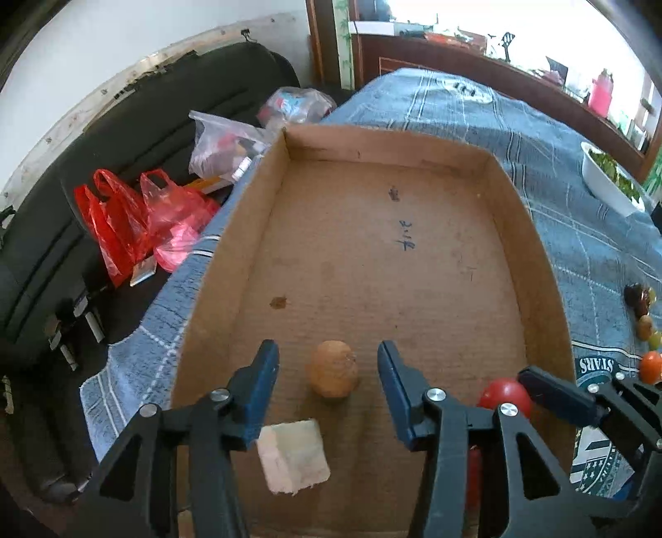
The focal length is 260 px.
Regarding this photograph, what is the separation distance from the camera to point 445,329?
13.9cm

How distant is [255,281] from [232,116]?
3.072ft

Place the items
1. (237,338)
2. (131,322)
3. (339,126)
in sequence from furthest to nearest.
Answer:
(131,322) → (339,126) → (237,338)

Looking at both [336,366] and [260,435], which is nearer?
[260,435]

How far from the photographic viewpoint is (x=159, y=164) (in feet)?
2.198

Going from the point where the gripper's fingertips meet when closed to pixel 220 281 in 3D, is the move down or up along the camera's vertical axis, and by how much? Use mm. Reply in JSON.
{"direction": "up", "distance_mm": 34}

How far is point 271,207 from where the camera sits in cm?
19.4

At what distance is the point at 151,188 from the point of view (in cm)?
49.5

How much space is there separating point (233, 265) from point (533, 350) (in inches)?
7.89

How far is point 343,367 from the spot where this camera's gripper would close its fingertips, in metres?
0.021

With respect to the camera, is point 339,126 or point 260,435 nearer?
point 260,435

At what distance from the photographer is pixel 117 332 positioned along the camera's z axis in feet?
1.744

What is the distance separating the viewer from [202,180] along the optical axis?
0.694m

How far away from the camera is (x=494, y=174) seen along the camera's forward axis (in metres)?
0.184

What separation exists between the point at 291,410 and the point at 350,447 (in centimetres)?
3.7

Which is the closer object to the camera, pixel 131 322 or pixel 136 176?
pixel 131 322

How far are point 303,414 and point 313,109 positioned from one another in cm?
83.9

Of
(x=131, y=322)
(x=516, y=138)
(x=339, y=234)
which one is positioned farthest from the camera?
(x=131, y=322)

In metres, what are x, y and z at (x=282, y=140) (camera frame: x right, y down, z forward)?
(-0.042, -0.127, 0.205)

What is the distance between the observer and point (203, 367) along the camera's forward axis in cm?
11.5

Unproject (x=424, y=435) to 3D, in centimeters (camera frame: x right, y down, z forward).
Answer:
(2.9, 4.7, 6.3)

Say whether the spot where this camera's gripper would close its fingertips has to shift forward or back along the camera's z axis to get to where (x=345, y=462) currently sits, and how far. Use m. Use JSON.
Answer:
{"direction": "back", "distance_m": 0.025}

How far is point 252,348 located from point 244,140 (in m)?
0.656

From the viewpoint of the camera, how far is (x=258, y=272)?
0.165 meters

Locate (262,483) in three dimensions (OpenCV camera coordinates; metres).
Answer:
(-0.035, 0.107, 0.100)

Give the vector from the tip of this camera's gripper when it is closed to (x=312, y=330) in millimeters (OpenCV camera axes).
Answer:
(-9, -6, 13)

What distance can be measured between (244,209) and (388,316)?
0.113 meters
